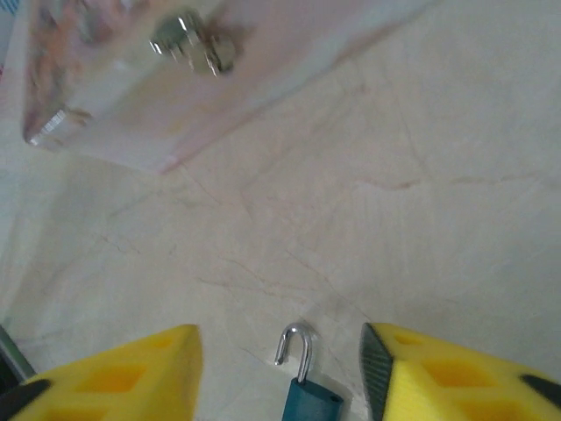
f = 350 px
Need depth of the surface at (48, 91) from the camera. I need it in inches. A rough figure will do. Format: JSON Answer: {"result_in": 7}
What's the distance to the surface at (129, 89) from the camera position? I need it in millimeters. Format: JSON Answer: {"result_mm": 160}
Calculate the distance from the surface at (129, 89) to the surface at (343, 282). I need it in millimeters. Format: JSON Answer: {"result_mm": 135}
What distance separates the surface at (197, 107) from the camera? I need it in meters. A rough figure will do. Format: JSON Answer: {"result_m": 0.19}
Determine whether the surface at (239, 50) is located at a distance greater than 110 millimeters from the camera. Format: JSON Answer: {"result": true}
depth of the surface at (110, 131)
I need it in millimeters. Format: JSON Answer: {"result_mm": 189}
